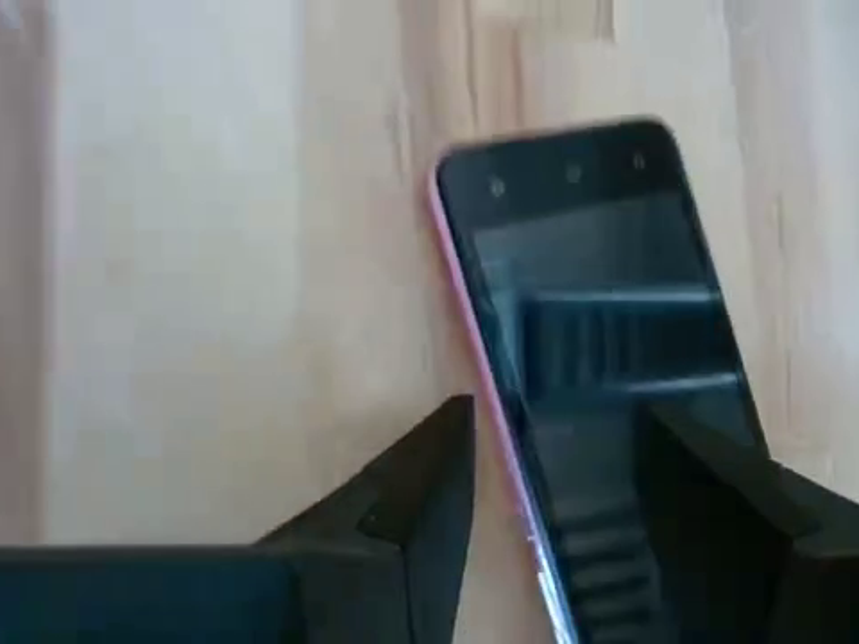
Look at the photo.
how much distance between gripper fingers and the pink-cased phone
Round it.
0.03 m
